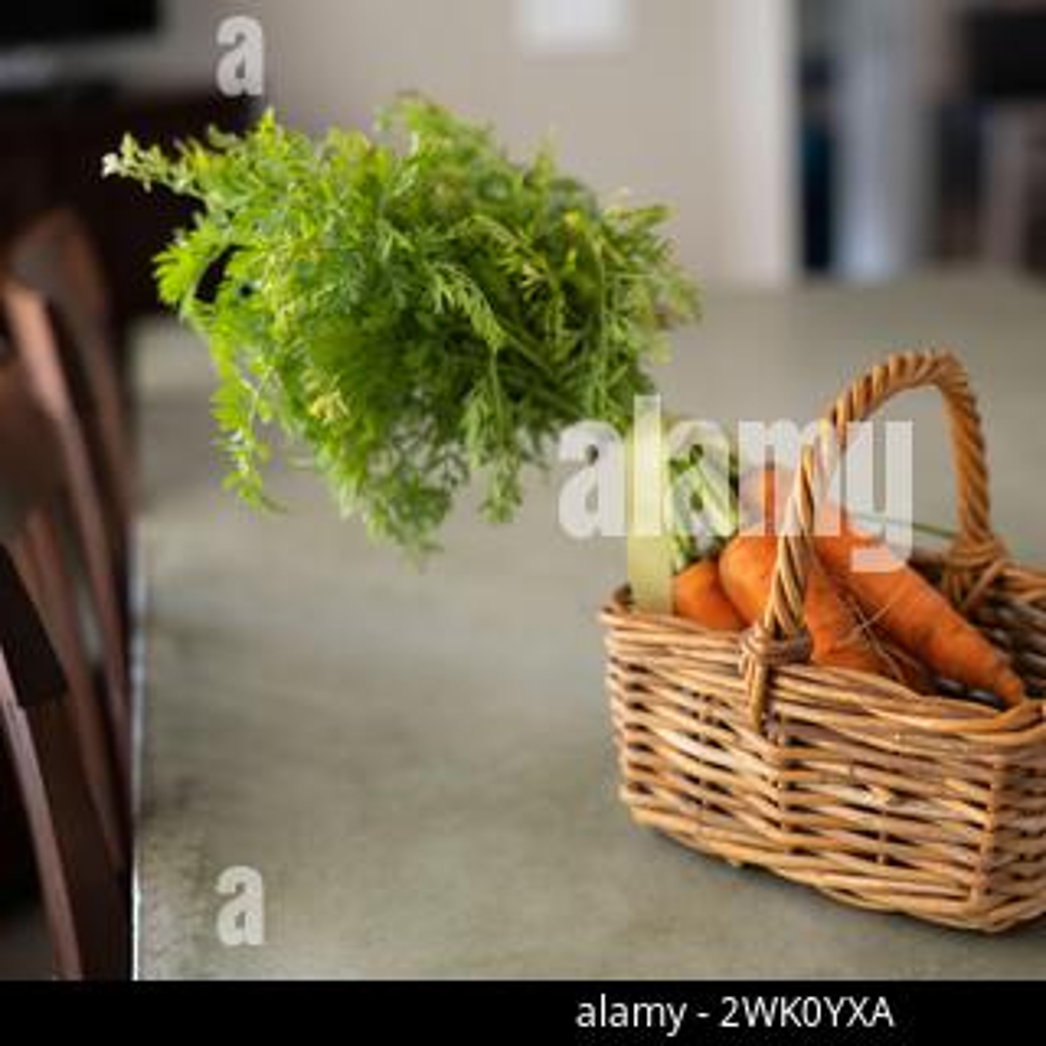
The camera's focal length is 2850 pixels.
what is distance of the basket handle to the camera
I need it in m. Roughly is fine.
1.3 meters

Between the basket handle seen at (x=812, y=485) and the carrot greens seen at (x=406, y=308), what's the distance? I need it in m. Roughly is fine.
0.2 meters

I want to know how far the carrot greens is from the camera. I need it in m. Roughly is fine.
1.4 meters

